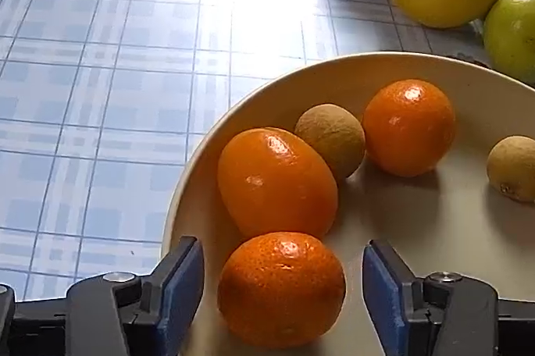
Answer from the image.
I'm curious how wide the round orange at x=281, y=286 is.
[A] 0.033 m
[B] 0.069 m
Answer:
[A] 0.033 m
